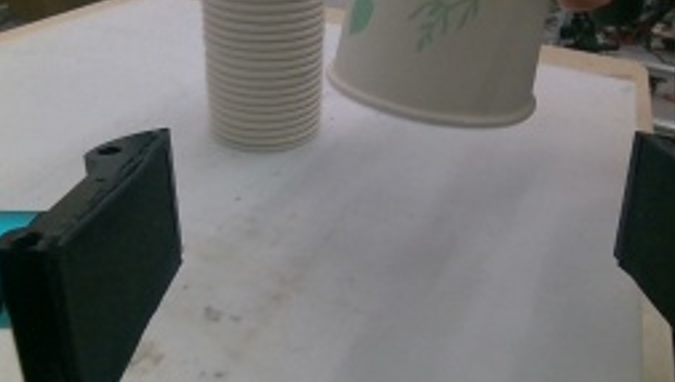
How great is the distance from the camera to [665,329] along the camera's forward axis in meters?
0.244

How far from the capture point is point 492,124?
168mm

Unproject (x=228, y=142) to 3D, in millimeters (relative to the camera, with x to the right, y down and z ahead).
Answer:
(-67, -30, 356)

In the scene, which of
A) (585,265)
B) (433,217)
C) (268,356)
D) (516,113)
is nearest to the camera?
(516,113)

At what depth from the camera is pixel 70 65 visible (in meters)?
0.455

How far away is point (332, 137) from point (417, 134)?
0.187 feet

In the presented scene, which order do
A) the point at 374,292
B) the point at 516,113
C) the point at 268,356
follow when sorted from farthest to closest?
the point at 374,292 → the point at 268,356 → the point at 516,113

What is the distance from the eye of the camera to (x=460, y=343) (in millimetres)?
234

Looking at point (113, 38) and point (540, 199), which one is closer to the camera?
point (540, 199)

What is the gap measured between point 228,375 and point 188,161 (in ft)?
0.515

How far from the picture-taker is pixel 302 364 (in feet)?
0.726

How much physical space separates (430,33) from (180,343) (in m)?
0.151

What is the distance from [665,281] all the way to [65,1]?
8.905ft

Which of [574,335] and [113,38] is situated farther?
[113,38]

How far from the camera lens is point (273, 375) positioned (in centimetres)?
21.7

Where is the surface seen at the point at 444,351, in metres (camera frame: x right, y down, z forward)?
(0.042, 0.062, 0.230)

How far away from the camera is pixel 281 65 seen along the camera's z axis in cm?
32.5

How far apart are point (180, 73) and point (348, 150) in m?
0.173

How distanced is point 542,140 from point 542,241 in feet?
0.382

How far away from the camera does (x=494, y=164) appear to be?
13.95 inches

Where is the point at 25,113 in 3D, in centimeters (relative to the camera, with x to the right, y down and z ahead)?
(-20.6, -5.1, 38.2)

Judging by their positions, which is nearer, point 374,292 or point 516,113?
point 516,113

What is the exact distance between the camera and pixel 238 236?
0.285 meters
